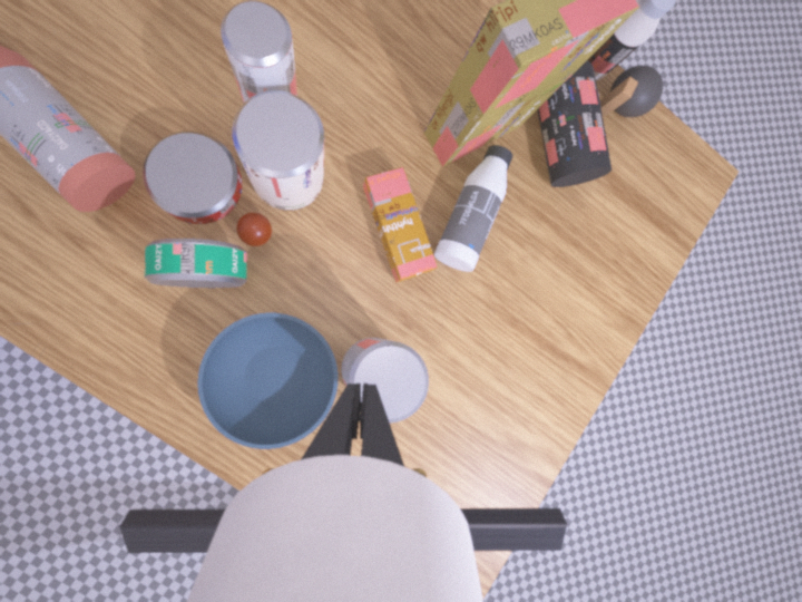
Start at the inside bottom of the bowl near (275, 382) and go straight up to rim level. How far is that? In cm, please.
4.3
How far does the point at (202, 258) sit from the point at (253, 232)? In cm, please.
6.9
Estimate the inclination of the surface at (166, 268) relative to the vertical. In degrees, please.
70
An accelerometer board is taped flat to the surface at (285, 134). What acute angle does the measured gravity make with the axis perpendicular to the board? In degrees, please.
0
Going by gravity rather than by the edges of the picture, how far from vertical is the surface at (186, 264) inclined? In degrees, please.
87
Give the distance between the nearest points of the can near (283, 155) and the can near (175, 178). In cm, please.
0.9
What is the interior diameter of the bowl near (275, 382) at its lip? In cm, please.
11.8
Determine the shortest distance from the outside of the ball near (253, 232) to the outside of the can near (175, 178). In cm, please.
1.5
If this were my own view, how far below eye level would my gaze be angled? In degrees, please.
79
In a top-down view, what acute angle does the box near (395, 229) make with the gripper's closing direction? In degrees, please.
70
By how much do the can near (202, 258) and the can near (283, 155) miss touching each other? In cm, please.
5.6
